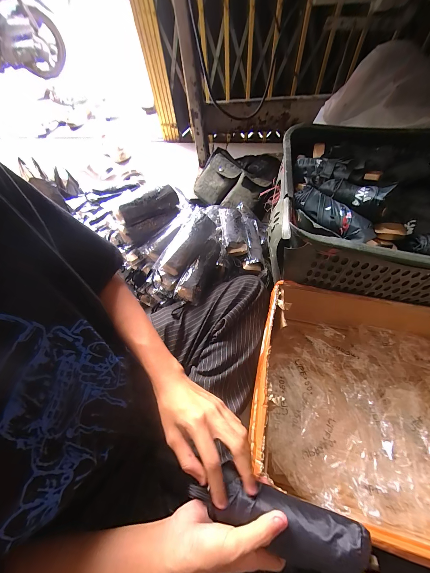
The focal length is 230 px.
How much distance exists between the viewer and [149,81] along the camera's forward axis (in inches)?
37.54

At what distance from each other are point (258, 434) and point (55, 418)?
288 millimetres

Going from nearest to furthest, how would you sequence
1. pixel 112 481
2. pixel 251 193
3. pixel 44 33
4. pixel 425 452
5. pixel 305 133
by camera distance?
pixel 112 481 < pixel 425 452 < pixel 305 133 < pixel 251 193 < pixel 44 33

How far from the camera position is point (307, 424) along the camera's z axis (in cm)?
51.4

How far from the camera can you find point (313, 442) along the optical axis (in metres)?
0.500

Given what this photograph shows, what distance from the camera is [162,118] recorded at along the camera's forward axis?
1.081 m

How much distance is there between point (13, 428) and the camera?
0.191 m

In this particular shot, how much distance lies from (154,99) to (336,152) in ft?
2.903

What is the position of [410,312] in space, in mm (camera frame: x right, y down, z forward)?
(399, 52, 470)

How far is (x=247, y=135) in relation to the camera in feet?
3.597

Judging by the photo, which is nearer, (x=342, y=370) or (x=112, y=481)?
(x=112, y=481)

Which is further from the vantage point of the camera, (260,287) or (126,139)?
(126,139)

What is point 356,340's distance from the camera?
60.6cm

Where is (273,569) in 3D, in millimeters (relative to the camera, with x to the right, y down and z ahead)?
(62, 300, 244)

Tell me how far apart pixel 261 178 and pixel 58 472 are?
846mm

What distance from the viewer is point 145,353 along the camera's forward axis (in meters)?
0.333

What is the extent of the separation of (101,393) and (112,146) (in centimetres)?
118.3

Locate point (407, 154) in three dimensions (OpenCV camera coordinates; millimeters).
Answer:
(486, -334, 583)

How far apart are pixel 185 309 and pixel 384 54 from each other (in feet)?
2.846

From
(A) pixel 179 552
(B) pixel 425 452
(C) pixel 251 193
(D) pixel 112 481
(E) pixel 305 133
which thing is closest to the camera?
(A) pixel 179 552

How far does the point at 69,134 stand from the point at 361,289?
157.4cm

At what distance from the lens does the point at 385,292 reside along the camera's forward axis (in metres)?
0.465

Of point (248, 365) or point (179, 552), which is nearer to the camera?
point (179, 552)
